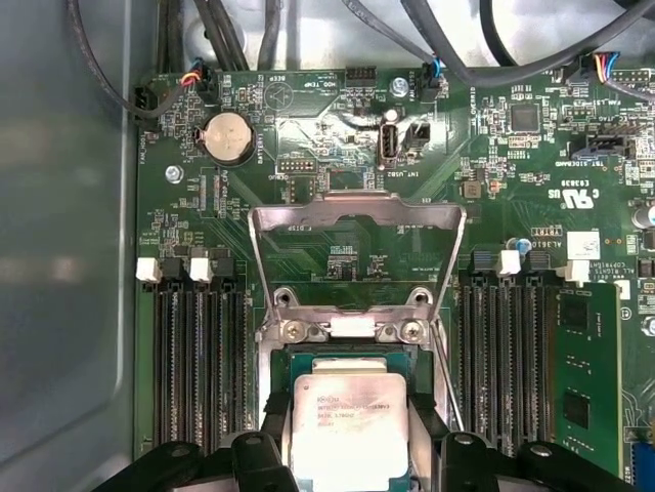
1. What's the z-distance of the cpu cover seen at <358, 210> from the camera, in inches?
roughly 6.5 inches
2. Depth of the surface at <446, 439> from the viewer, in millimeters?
roughly 110 millimeters
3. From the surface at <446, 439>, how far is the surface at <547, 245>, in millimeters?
roughly 96 millimeters
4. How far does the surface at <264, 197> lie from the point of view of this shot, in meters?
roughly 0.169 meters
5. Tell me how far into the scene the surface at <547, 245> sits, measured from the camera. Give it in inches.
roughly 6.5 inches
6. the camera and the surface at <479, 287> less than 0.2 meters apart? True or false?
true
